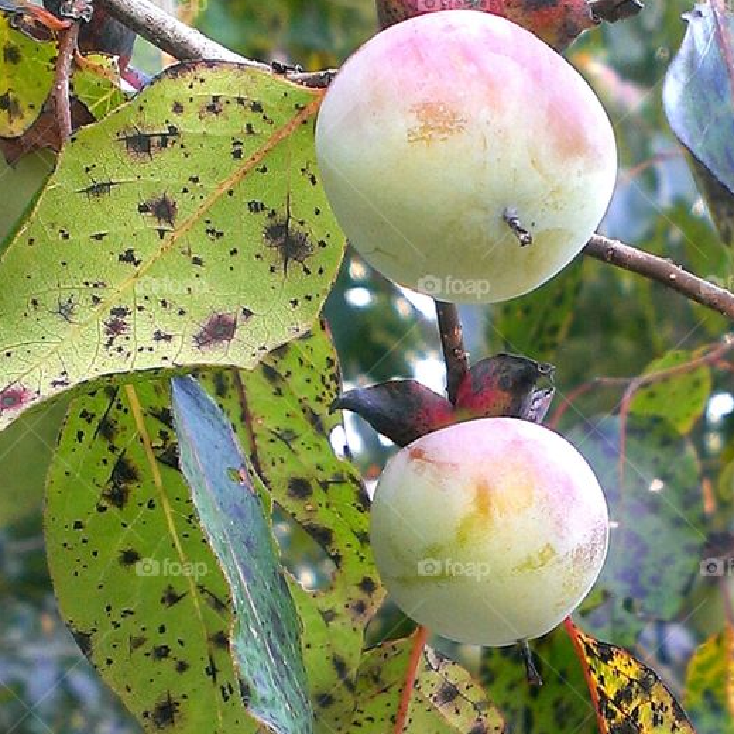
How much distance separates the camera from the unripe persimmon at (463, 157) (centimeters)?

21.7 cm.

Does the unripe persimmon at (463, 157) have a width larger than 9 cm?

No

From the camera, how far is the spotted leaf at (291, 699) (centimeters)?

Its depth is about 21.4 cm.

